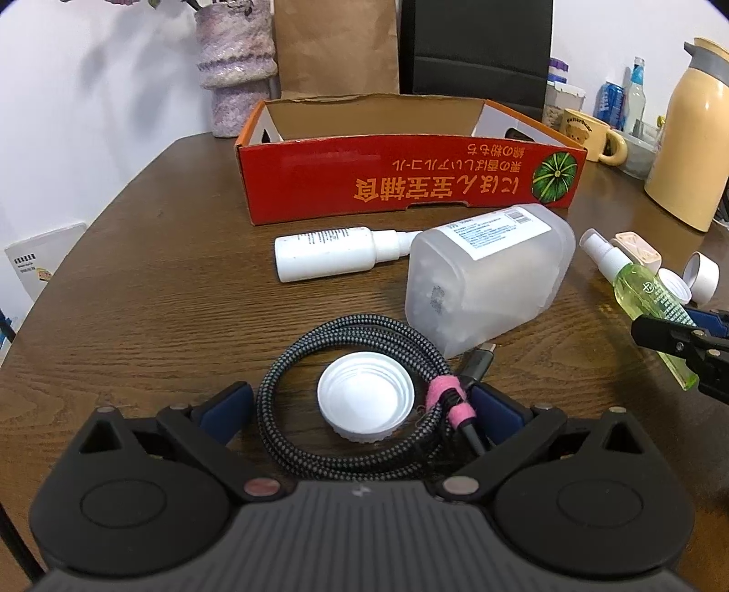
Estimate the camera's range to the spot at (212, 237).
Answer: Around 26.0 cm.
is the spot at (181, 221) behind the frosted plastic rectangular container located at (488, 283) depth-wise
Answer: Yes.
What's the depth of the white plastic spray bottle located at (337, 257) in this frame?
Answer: 20.5 cm from the camera.
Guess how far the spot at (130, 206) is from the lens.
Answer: The camera is 32.3 cm from the spot at (130, 206).
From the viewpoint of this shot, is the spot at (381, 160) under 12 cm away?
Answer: No.
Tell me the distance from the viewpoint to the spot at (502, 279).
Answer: It's 14.3 cm away.
